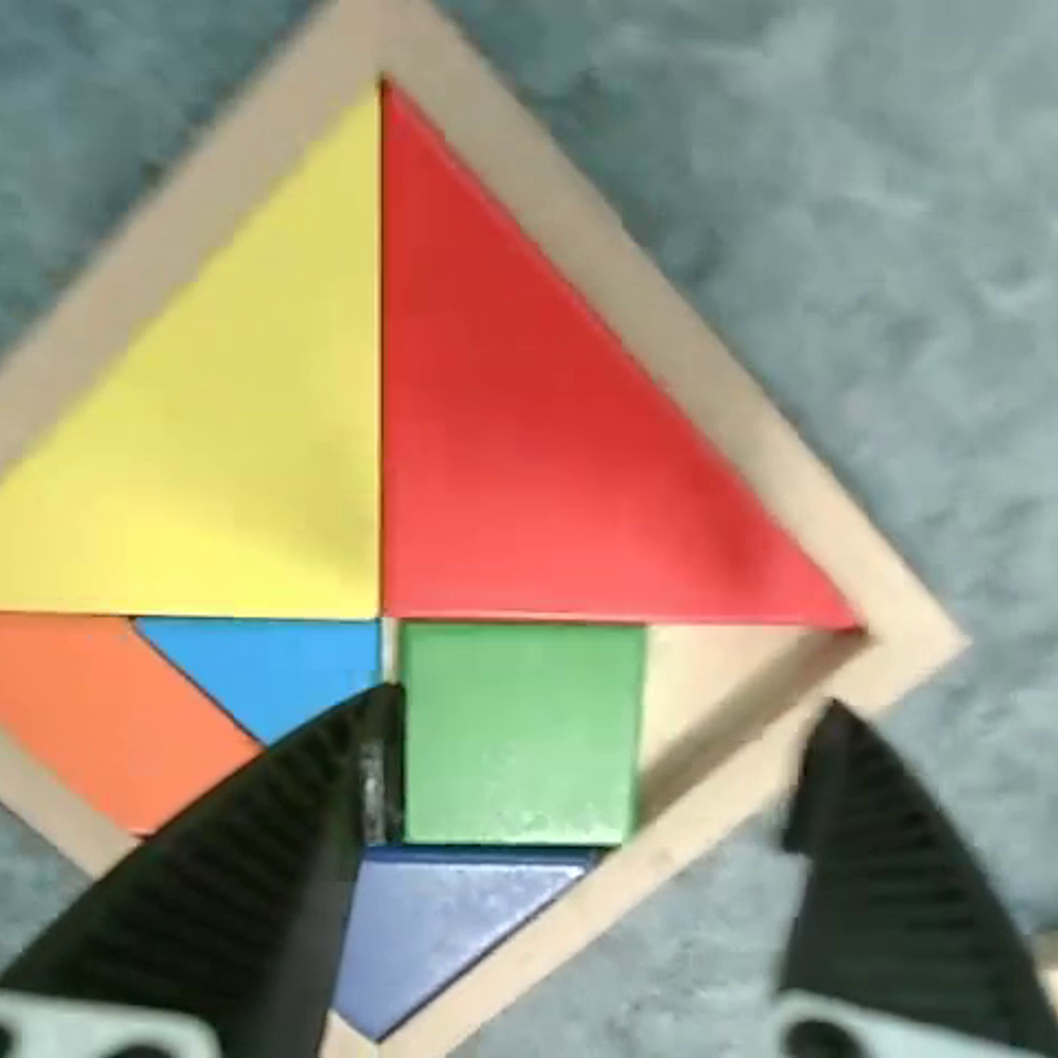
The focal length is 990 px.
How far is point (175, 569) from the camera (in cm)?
13.8
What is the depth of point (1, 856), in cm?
16.1
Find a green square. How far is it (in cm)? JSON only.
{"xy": [523, 730], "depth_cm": 14.4}
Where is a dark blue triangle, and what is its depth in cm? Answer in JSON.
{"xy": [433, 929], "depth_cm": 15.6}
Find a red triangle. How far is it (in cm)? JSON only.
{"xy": [547, 441], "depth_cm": 13.4}
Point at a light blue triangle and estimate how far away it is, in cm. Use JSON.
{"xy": [267, 664], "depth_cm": 14.2}
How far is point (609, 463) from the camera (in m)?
0.135
